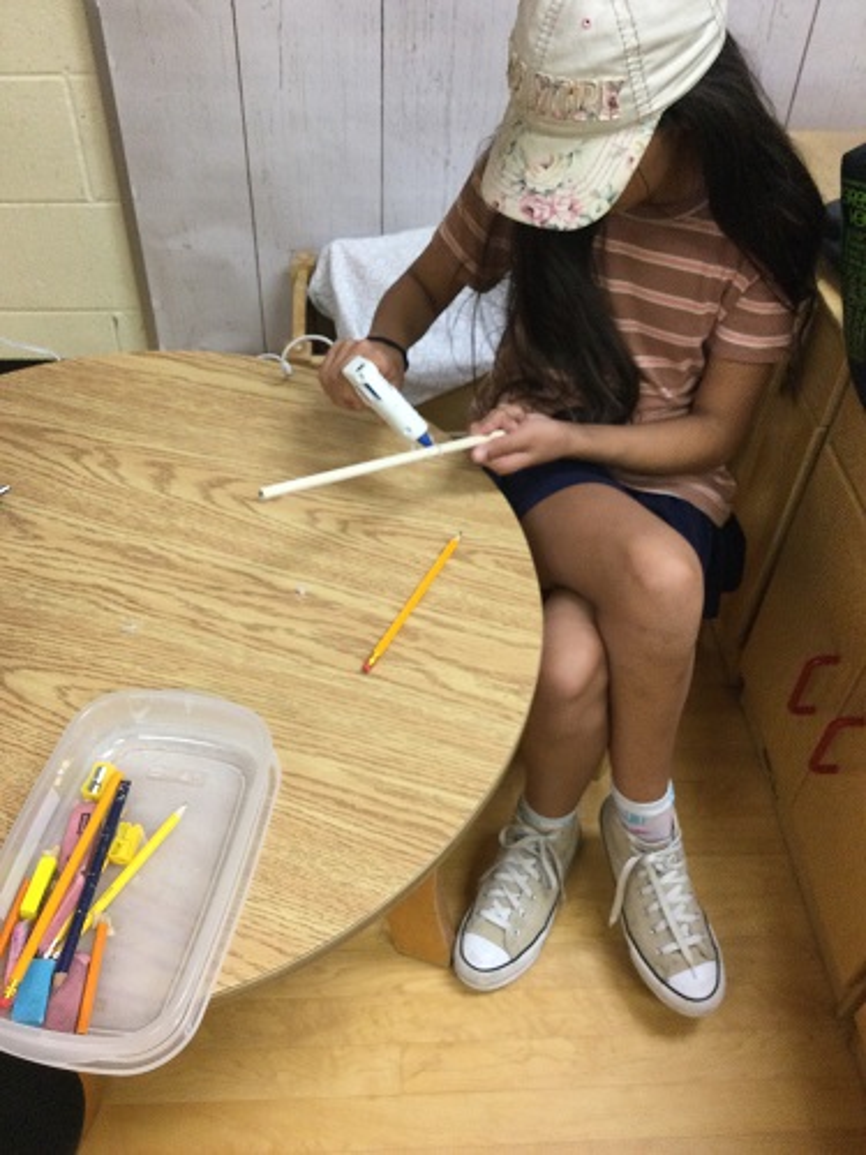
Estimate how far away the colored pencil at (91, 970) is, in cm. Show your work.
Opposite edges: (103, 920), (80, 1034)
Real size across the view ≈ 6.3 cm
Size in the image = √((103 − 80)² + (1034 − 920)²) = 116 px
Focal length ≈ 940 px
Distance = focal length × real size ÷ size in the image = 940 × 6.3 ÷ 116 = 51.1 cm
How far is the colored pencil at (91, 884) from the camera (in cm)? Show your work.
Opposite edges: (124, 779), (54, 988)
Real size across the view ≈ 12.7 cm
Size in the image = √((124 − 54)² + (988 − 779)²) = 220 px
Distance = focal length × real size ÷ size in the image = 940 × 12.7 ÷ 220 = 54.3 cm
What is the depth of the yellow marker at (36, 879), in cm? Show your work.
Opposite edges: (52, 849), (24, 920)
Real size across the view ≈ 4.4 cm
Size in the image = √((52 − 24)² + (920 − 849)²) = 76 px
Distance = focal length × real size ÷ size in the image = 940 × 4.4 ÷ 76 = 54.4 cm
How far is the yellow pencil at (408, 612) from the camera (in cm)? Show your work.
Opposite edges: (459, 536), (363, 673)
Real size across the view ≈ 12.2 cm
Size in the image = √((459 − 363)² + (673 − 536)²) = 167 px
Distance = focal length × real size ÷ size in the image = 940 × 12.2 ÷ 167 = 68.7 cm
